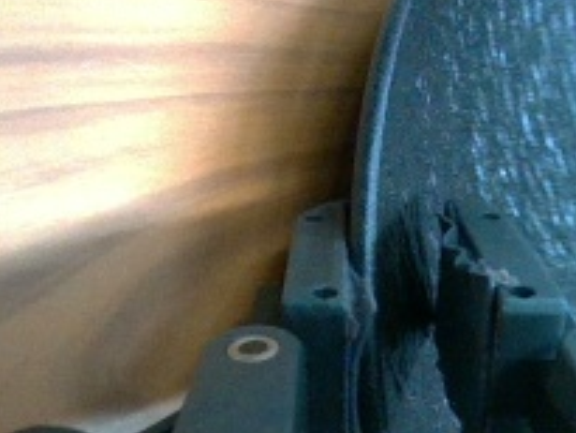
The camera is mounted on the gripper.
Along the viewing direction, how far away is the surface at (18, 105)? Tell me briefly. The surface at (18, 105) lies at roughly 9.1 centimeters from the camera.
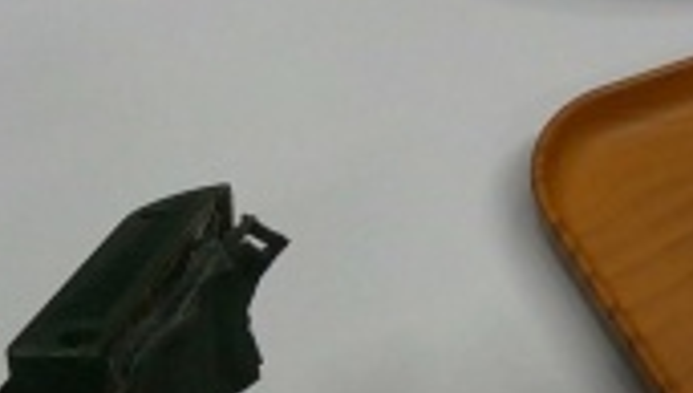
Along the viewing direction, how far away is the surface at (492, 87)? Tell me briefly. The surface at (492, 87) lies at roughly 25.6 centimeters from the camera.
